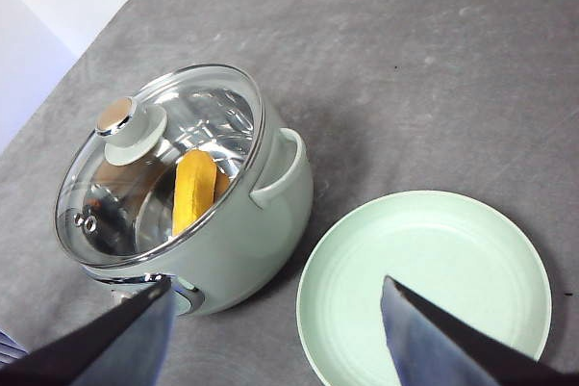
[request] How far left or right of the fingertips is the plate at pixel 445,244?
[reply] The left-right offset of the plate at pixel 445,244 with respect to the end effector is 14.7cm right.
[request] Lateral offset direction of the lid at pixel 113,207 relative to the TCP: left or right?
[reply] In this image, the lid at pixel 113,207 sits on the gripper's left.
[request] How far forward must the end effector still travel before its fingertips draw even with the plate at pixel 445,244?
[reply] Looking down the gripper's axis, the fingertips are behind the plate at pixel 445,244 by 22.8cm.
[request] How much further along its pointing direction must the tool tip go to reach the level of the lid at pixel 113,207?
[reply] Measured along the approach axis, the fingertips are short of the lid at pixel 113,207 by 31.4cm.
